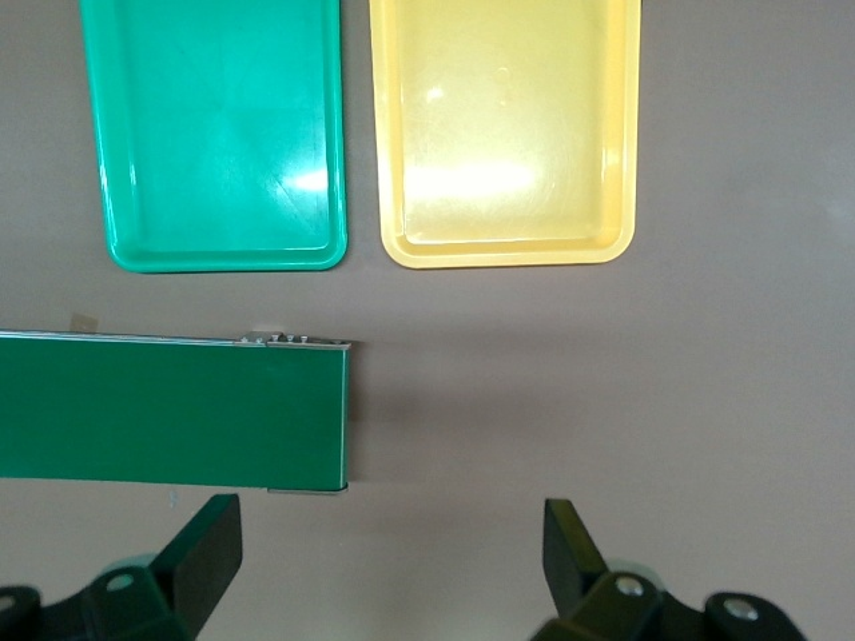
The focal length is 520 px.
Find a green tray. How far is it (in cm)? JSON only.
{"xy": [215, 92], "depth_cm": 53.9}
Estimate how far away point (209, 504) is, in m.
0.142
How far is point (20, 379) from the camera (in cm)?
51.3
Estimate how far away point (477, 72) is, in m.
0.536
